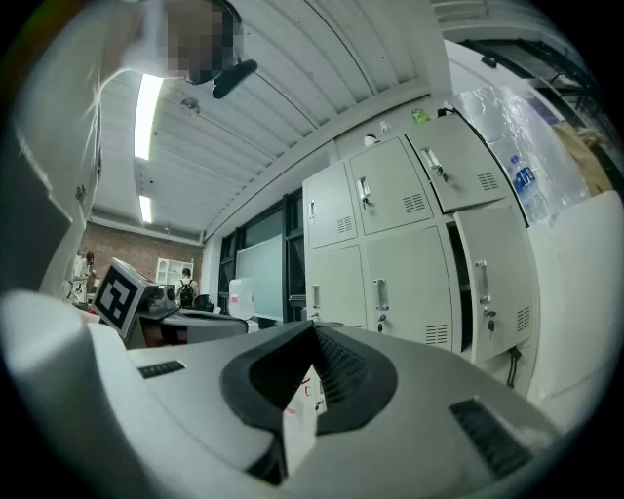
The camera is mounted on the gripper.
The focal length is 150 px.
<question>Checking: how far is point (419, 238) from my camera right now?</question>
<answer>42.8 cm</answer>
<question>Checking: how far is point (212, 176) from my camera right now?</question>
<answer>190.5 cm</answer>
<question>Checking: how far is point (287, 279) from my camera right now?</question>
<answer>173.9 cm</answer>
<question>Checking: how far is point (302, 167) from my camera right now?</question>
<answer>163.4 cm</answer>
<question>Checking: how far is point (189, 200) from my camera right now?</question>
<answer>231.1 cm</answer>
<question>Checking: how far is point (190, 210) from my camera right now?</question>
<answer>262.2 cm</answer>
